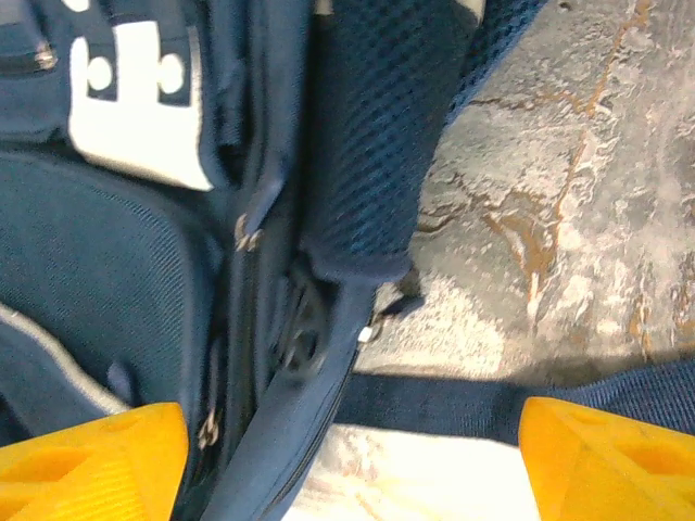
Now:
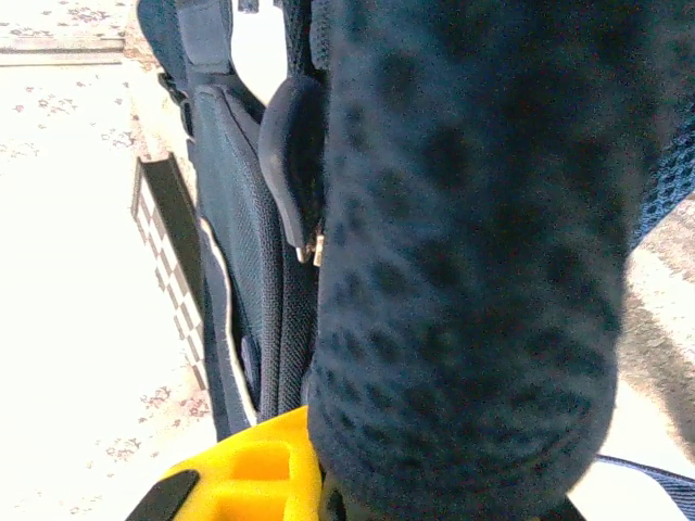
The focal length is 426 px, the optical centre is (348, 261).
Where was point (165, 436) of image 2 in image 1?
out of view
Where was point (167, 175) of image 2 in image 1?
out of view
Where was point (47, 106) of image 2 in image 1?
out of view
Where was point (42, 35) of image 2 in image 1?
out of view
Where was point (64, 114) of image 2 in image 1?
out of view
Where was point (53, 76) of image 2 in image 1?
out of view
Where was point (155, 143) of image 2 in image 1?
out of view
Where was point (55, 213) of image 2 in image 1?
out of view
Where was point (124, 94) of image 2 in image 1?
out of view
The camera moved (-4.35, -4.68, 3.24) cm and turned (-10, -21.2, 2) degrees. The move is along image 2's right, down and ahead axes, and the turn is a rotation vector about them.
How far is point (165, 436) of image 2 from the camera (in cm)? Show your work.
In image 1: out of view, so can't triangulate
Estimated depth: about 68.3 cm
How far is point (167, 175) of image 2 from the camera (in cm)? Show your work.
In image 1: out of view, so can't triangulate
Estimated depth: about 53.4 cm
